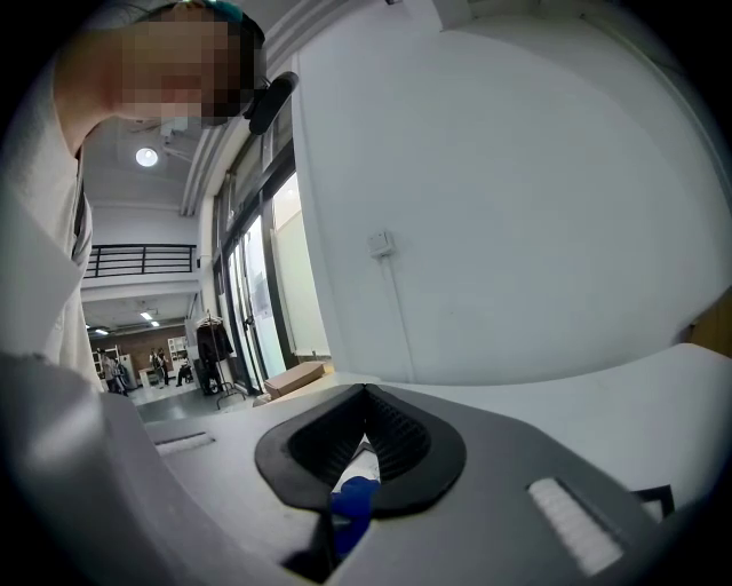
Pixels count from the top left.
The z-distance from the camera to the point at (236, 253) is 212 centimetres.
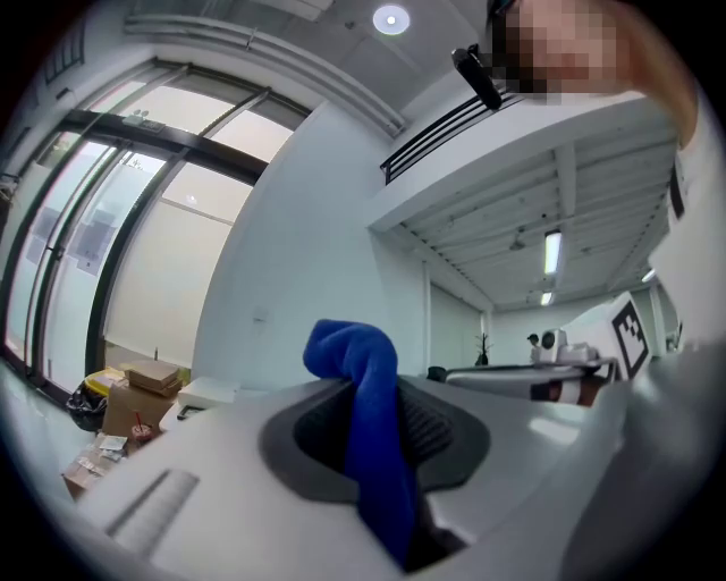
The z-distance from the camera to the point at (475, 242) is 217 centimetres.
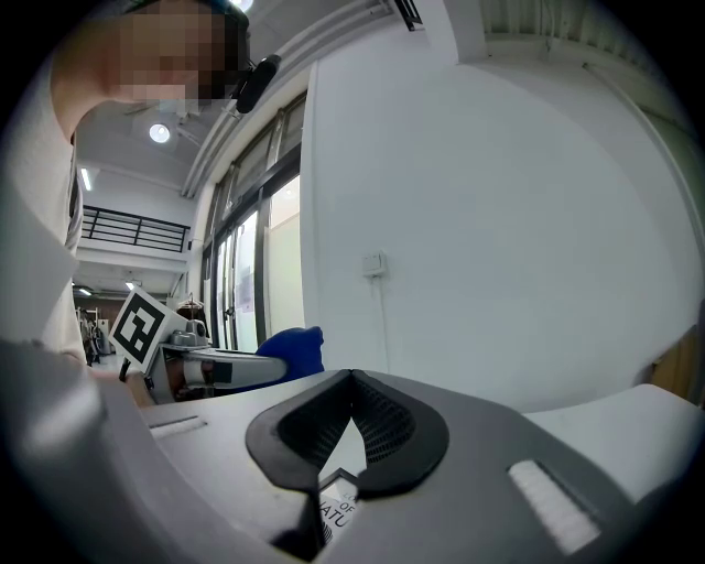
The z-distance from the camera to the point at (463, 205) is 46 centimetres.
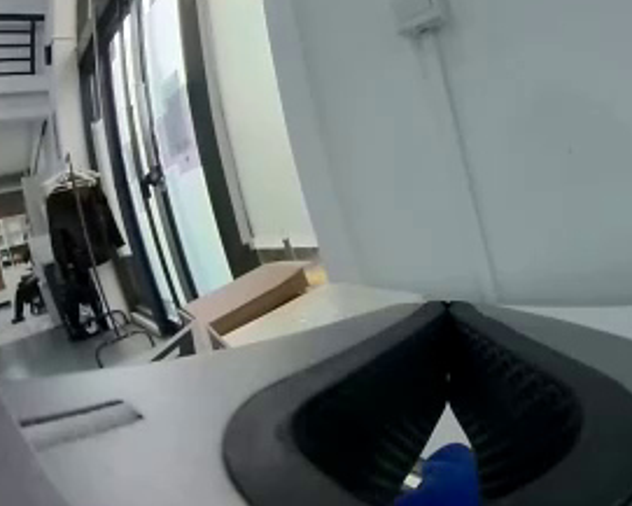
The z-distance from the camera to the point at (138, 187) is 240 centimetres.
